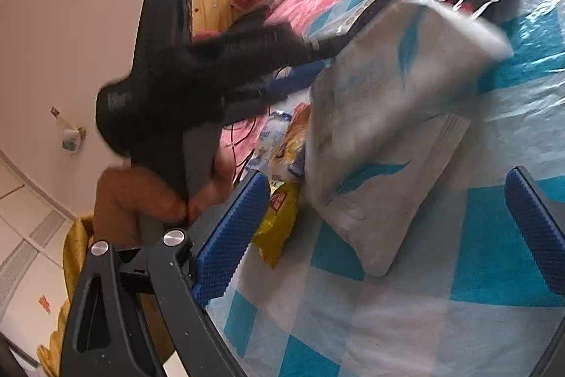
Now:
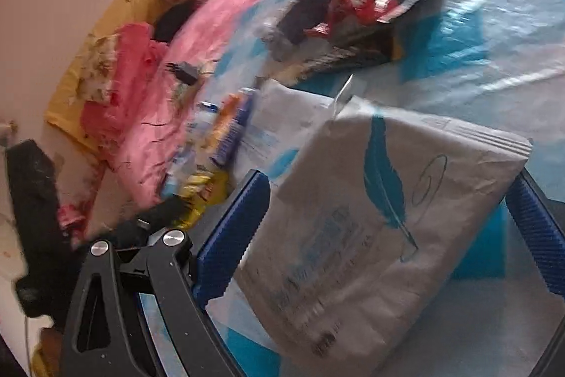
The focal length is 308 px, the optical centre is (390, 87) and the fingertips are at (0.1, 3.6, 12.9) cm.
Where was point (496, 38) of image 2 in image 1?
out of view
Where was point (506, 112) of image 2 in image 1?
out of view
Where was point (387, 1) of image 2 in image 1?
[461, 5]
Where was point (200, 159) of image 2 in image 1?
[275, 169]
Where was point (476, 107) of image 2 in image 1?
[558, 120]
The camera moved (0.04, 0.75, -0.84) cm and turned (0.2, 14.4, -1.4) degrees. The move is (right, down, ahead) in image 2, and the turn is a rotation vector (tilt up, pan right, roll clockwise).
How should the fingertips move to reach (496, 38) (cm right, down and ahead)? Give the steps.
Same point in image 1: out of view, so can't triangulate
Depth ≈ 17.1 cm
Right of the camera ≈ 6.2 cm
Down from the camera ≈ -2.9 cm
From the fingertips = (right, down, depth) - fingertips = (6.2, -2.9, 17.1) - (0.1, 3.6, 12.9) = (6.1, -6.5, 4.2) cm
Would closing now pinch that exact spot? no
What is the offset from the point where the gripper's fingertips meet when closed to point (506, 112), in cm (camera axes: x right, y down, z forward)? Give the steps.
Same point in image 1: out of view, so can't triangulate
Depth ≈ 14.1 cm
Right of the camera ≈ 5.6 cm
Down from the camera ≈ 1.2 cm
From the fingertips = (right, down, depth) - fingertips = (5.6, 1.2, 14.1) - (0.1, 3.6, 12.9) = (5.5, -2.4, 1.2) cm
Would closing now pinch that exact spot? no
